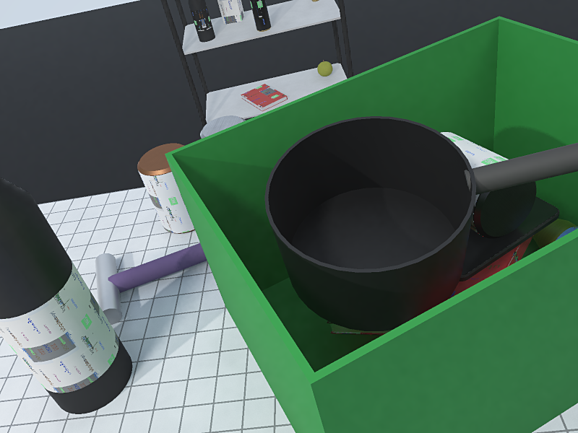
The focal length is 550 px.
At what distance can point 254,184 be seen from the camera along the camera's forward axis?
0.581 m

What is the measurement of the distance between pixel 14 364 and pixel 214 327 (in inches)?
9.63

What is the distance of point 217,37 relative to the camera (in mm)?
2012

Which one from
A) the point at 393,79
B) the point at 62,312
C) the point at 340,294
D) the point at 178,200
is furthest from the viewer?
the point at 178,200

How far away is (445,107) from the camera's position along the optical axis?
644 mm

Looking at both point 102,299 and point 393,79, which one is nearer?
point 393,79

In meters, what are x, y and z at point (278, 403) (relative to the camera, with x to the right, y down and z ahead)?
(-0.010, 0.185, 0.545)

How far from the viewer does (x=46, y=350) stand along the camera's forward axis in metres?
0.516

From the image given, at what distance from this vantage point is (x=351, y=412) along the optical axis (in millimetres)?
331

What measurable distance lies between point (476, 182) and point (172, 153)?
0.274 metres

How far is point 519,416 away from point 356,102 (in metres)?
0.335

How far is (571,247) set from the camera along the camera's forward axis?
346 millimetres

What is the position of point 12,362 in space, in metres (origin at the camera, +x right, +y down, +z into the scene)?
(-0.329, 0.174, 0.658)

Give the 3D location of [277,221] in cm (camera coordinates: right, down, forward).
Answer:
(-1.0, 0.4, 49.1)

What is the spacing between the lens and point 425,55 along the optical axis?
0.593m

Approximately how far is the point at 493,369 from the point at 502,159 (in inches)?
8.37

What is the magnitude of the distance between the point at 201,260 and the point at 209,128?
0.592 ft

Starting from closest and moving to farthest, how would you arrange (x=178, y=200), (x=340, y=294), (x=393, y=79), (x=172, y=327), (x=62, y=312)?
(x=340, y=294), (x=62, y=312), (x=393, y=79), (x=172, y=327), (x=178, y=200)

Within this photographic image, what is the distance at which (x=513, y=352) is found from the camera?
384mm

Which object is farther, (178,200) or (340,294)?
(178,200)

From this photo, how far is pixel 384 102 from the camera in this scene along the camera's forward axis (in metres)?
0.601

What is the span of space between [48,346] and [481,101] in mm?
545
